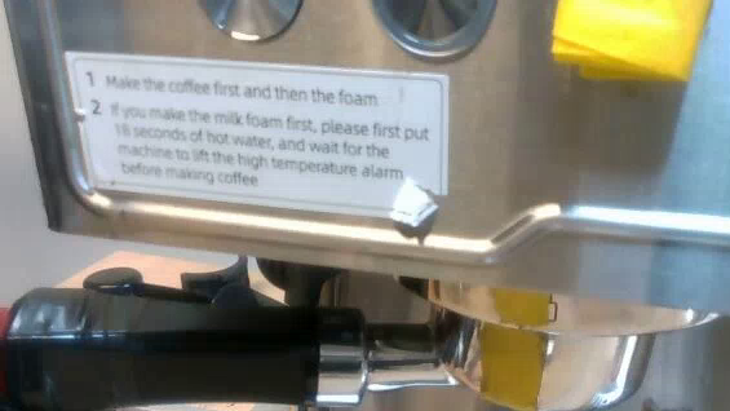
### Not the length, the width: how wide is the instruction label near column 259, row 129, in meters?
The width across the instruction label near column 259, row 129 works out to 0.026 m.

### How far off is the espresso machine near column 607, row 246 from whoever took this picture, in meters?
The estimated depth of the espresso machine near column 607, row 246 from the camera is 0.138 m.

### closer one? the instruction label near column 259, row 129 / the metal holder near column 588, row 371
Between the instruction label near column 259, row 129 and the metal holder near column 588, row 371, the lens is nearest to the instruction label.

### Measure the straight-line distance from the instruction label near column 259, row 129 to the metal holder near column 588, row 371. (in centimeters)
A straight line from the instruction label near column 259, row 129 to the metal holder near column 588, row 371 would be 9.3 cm long.

